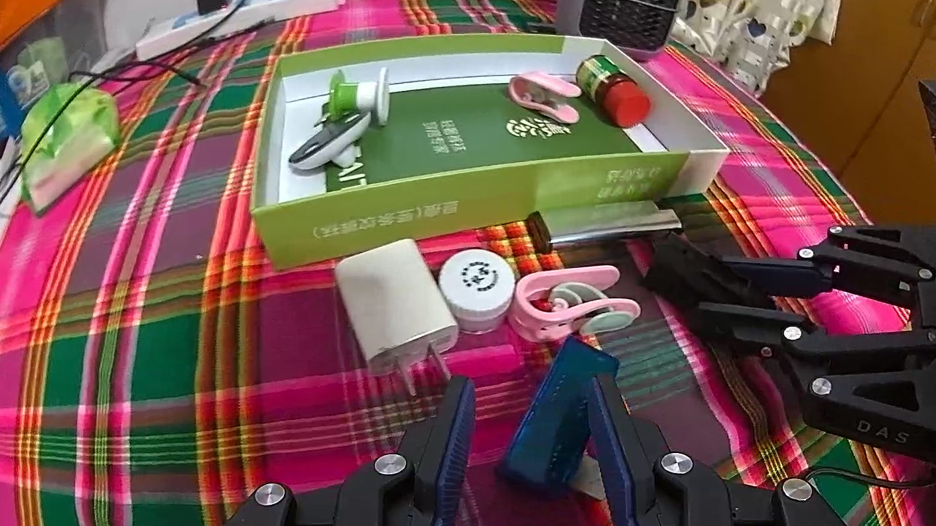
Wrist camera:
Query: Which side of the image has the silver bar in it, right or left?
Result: Right
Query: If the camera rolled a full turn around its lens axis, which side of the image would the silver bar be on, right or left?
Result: Right
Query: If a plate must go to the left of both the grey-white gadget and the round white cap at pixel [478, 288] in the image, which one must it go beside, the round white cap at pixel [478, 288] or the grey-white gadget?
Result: The grey-white gadget
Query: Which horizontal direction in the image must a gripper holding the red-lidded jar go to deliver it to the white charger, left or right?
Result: Left
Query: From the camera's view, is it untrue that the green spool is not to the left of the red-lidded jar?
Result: Yes
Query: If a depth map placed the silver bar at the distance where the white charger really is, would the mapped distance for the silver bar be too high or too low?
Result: Too low
